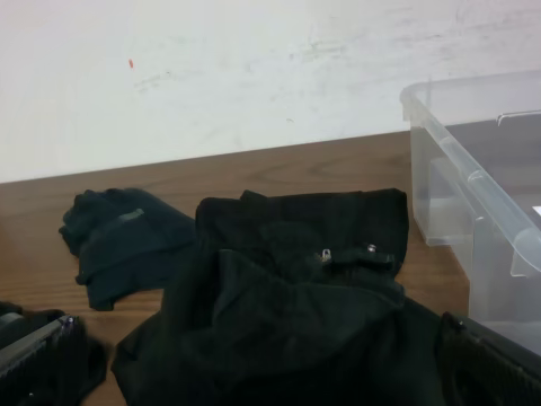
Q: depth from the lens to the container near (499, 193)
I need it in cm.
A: Depth: 18.6 cm.
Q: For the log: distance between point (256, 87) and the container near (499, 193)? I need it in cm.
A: 44.5 cm or so.
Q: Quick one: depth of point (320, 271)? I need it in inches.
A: 11.5 in.
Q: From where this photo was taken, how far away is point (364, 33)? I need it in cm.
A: Somewhere near 53.7 cm.
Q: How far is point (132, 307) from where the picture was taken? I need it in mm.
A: 341 mm or so.
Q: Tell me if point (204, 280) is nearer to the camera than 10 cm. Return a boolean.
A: false
